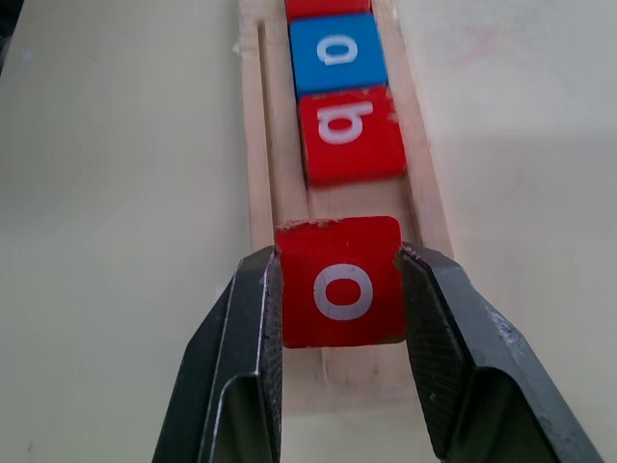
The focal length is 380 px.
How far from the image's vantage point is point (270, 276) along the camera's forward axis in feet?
0.270

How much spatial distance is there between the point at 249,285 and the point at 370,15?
4.57 inches

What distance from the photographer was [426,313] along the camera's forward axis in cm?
7.5

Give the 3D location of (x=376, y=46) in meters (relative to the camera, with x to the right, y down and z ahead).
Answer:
(0.026, -0.066, 0.134)

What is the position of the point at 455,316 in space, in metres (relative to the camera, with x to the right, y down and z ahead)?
(0.026, 0.015, 0.065)

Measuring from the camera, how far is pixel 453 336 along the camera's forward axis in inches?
2.47

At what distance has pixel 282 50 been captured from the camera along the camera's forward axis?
141 mm

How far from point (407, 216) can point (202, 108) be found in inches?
3.14

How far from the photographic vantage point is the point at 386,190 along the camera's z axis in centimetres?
12.3

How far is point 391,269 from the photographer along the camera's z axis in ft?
0.317

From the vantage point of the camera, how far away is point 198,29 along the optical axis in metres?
0.145

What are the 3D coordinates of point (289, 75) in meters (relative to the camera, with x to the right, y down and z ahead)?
(-0.005, -0.056, 0.137)

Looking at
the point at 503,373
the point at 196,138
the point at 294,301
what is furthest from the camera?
the point at 196,138

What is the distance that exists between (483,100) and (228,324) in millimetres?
123

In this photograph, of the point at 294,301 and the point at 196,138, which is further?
the point at 196,138

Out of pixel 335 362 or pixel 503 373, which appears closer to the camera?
pixel 503 373

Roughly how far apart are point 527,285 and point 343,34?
4.13 inches

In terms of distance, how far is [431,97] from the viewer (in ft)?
0.455

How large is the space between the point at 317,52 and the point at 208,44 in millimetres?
42

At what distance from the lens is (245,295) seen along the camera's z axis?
2.86 inches

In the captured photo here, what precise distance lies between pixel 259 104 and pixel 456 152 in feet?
0.231

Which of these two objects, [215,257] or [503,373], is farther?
[215,257]

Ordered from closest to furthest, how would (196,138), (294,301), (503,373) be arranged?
(503,373) < (294,301) < (196,138)
